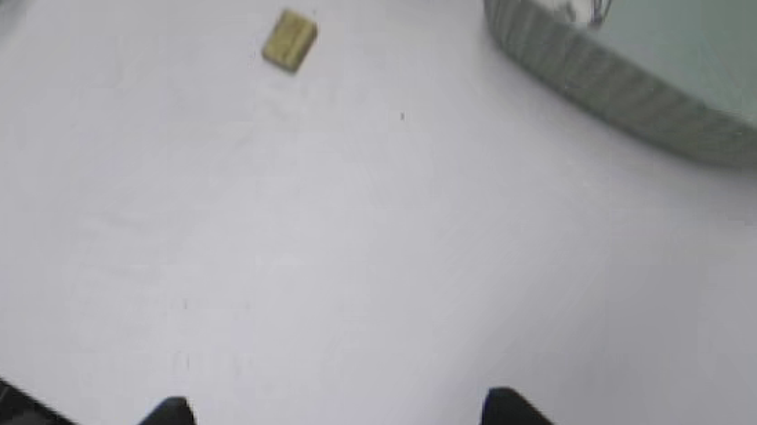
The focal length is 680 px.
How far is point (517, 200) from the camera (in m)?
0.403
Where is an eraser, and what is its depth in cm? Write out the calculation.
Position in the image: (290, 39)
Endpoints: (272, 30), (308, 51)
Size in the image = sqrt((308 - 272)^2 + (51 - 30)^2) = 42 px
Actual size ≈ 2.4 cm
Depth = focal length * actual size / size in the image = 680 * 2.4 / 42 = 38.9 cm
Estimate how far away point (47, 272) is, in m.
0.411
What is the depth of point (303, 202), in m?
0.407
